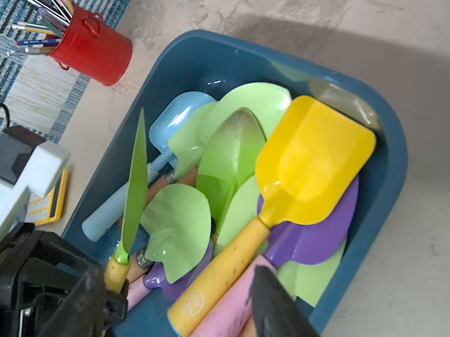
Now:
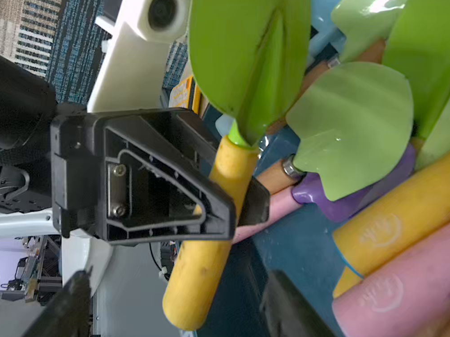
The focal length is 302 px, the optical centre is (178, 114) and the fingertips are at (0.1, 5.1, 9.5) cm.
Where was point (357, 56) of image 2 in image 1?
[183, 176]
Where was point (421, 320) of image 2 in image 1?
out of view
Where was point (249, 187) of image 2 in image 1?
[122, 288]
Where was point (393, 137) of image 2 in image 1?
[202, 235]
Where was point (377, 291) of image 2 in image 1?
out of view
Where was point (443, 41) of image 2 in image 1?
[223, 173]
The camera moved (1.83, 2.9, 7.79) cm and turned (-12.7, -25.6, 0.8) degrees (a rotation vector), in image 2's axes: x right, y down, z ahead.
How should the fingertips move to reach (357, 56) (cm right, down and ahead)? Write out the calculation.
In image 1: (183, 176)
Lens distortion: small, but non-square pixels can throw off triangulation
Depth by eye ≈ 22.0 cm
Right of the camera ≈ 13.0 cm
Down from the camera ≈ -3.9 cm
Offset = (right, down, depth) - fingertips = (13.0, -3.9, 22.0) - (0.1, 5.1, 9.5) = (12.9, -9.0, 12.5) cm
Between the fingers? no
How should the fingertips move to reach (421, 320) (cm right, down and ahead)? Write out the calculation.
In image 1: out of view, so can't triangulate
Depth by eye ≈ 12.5 cm
Right of the camera ≈ 10.1 cm
Down from the camera ≈ 8.0 cm
Offset = (right, down, depth) - fingertips = (10.1, 8.0, 12.5) - (0.1, 5.1, 9.5) = (10.0, 2.9, 3.0) cm
Between the fingers? no
